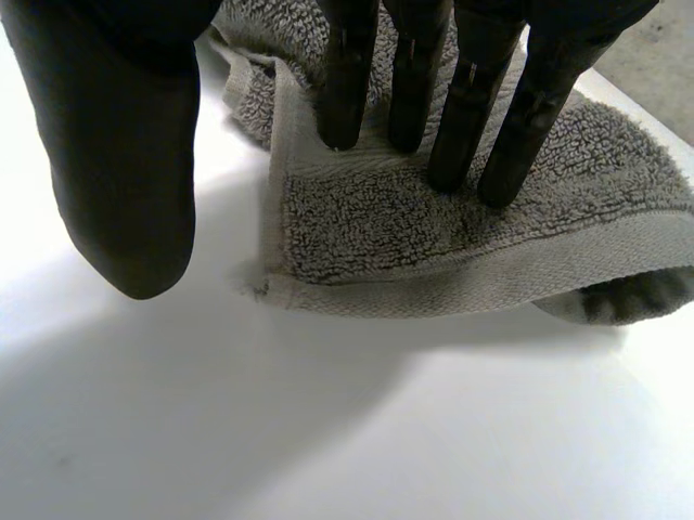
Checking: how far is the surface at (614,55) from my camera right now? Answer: It's 0.579 m away.
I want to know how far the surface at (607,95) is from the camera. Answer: Somewhere near 0.548 m.
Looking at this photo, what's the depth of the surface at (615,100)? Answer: That's 0.552 m.
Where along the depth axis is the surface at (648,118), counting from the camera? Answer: 0.562 m, roughly.
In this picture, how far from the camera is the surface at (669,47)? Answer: I'd say 0.540 m.
